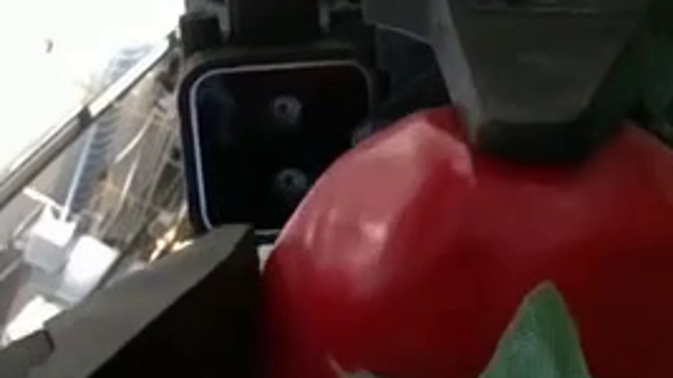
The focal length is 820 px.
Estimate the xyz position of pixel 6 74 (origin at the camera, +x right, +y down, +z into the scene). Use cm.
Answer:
(-162.4, -58.0, 426.0)

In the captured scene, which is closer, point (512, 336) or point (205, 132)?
point (512, 336)

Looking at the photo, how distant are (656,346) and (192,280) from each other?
4.9 centimetres

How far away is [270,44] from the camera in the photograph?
196 millimetres

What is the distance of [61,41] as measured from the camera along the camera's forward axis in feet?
15.086

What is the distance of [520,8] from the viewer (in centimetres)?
10.9

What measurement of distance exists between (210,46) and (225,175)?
1.21 inches

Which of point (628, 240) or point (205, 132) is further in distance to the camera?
point (205, 132)

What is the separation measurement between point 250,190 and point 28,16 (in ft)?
14.437

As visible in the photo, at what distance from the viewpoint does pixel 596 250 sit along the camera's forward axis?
0.268 ft

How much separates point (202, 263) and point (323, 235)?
0.55 inches

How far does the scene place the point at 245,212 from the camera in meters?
0.205

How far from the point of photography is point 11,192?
4.465m

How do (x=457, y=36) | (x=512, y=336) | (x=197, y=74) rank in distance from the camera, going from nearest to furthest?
(x=512, y=336)
(x=457, y=36)
(x=197, y=74)

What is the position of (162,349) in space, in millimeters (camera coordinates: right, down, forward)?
(-16, 15, 81)

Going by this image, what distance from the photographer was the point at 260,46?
0.643 ft

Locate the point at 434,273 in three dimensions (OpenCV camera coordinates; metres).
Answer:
(0.010, 0.009, 0.084)

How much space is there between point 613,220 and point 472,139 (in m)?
0.018

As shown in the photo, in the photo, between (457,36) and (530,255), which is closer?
(530,255)

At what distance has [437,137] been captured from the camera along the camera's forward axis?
92 mm

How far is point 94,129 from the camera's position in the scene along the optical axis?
15.513ft

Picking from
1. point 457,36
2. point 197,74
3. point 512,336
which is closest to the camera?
point 512,336
